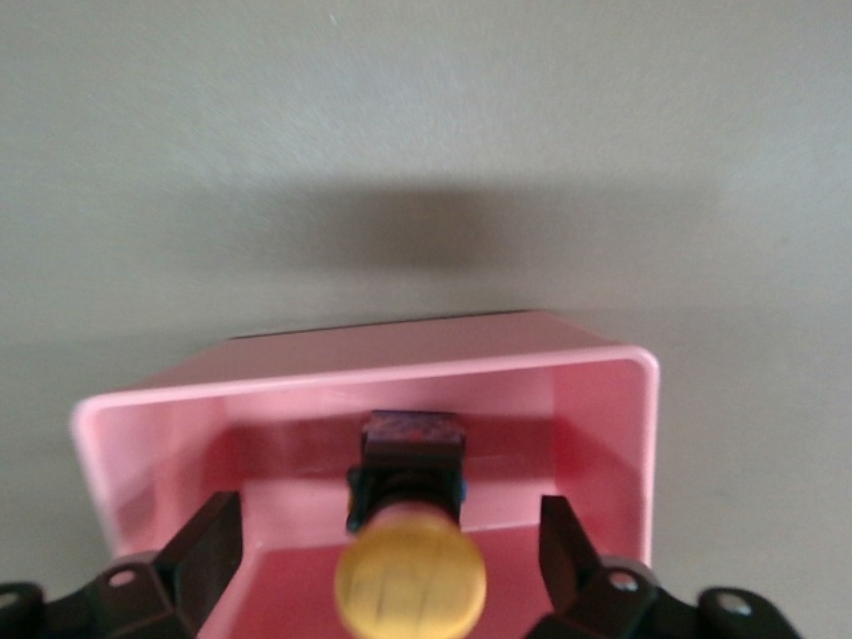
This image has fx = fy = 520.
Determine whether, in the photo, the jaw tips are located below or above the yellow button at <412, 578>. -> above
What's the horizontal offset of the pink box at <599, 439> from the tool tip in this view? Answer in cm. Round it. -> 7 centimeters to the right
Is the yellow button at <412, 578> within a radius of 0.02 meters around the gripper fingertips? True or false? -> false
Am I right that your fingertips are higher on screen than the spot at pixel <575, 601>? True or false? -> true
